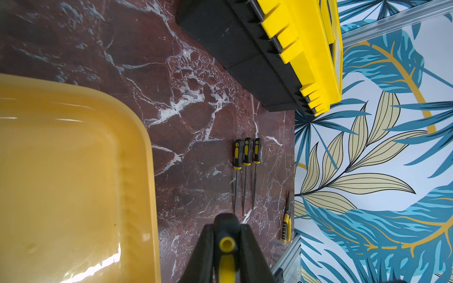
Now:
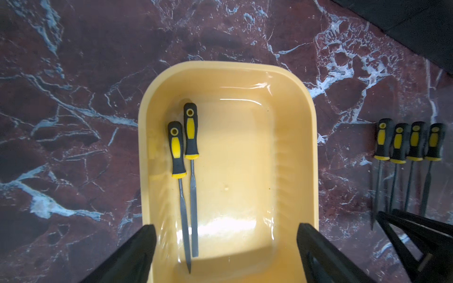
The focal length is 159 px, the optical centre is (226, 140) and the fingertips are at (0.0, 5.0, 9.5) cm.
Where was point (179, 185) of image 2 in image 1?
out of view
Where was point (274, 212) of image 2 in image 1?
[121, 250]
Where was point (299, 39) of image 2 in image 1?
[149, 57]
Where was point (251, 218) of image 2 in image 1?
[85, 272]
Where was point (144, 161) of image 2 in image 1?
out of view
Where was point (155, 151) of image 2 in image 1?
out of view
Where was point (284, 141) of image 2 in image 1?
[127, 169]
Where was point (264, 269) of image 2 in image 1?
out of view
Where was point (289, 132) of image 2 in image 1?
[131, 159]
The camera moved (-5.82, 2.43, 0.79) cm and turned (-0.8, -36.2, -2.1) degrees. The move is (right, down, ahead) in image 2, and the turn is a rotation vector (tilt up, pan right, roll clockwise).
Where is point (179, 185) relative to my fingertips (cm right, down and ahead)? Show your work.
In image 1: out of view, so can't triangulate
Depth ≈ 18.8 cm
Right of the camera ≈ -5.5 cm
Down from the camera ≈ 4.9 cm
Offset = (right, down, depth) - fingertips = (-5.5, 4.9, 18.8) - (0.0, 5.0, 9.5) = (-5.5, -0.1, 9.3) cm
Between the fingers? no
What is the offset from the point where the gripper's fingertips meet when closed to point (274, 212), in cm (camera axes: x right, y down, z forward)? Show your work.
In image 1: (121, 250)
Lens distortion: small
Corrected for the turn = (121, 250) rotated by (0.8, 36.2, 2.1) degrees = (231, 227)
Disparity in x = 231 - 274 = -43 px
Pixels from centre = 231 - 226 = 5 px
Depth = (focal length × move right - pixels from centre × move ahead) / disparity = (159 × (-5.82) - 5 × 0.79) / (-43) = (-925.38 - 3.95) / (-43) = -929.33 / (-43) = 21.6 cm
Right of the camera ≈ 6.5 cm
Down from the camera ≈ 9.1 cm
Offset = (right, down, depth) - fingertips = (6.5, 9.1, 21.6) - (0.0, 5.0, 9.5) = (6.5, 4.1, 12.1) cm
Between the fingers? no
